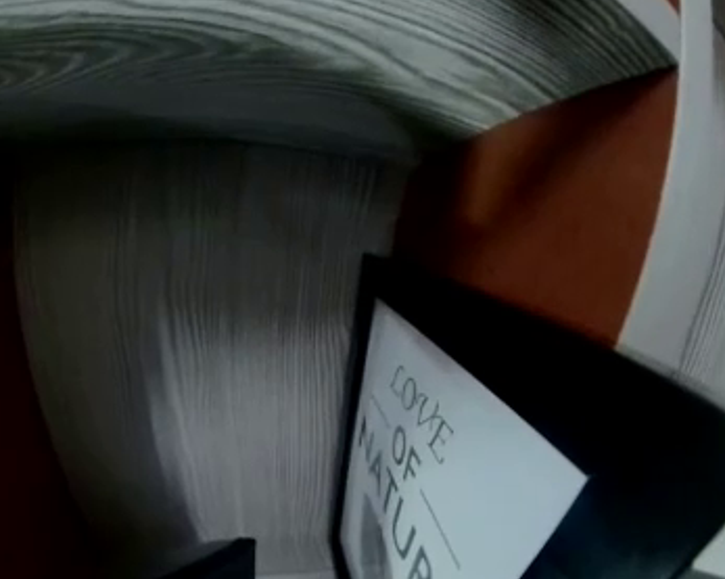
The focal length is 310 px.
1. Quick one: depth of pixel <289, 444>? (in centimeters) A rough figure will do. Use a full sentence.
The range from the camera to pixel <289, 444> is 17 centimeters.
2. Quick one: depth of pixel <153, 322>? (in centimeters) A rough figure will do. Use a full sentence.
The range from the camera to pixel <153, 322> is 15 centimeters.
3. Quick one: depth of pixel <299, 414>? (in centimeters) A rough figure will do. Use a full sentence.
The range from the camera to pixel <299, 414> is 17 centimeters.
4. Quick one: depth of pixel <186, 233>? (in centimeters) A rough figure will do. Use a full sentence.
The range from the camera to pixel <186, 233> is 15 centimeters.
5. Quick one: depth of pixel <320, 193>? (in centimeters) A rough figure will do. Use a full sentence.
The range from the camera to pixel <320, 193> is 16 centimeters.
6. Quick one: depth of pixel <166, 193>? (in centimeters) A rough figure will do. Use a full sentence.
The range from the camera to pixel <166, 193> is 14 centimeters.
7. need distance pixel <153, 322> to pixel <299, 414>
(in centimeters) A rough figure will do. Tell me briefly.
Straight-line distance, pixel <153, 322> to pixel <299, 414>: 9 centimeters.
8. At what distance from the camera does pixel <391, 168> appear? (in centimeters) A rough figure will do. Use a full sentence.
The image puts pixel <391, 168> at a depth of 16 centimeters.
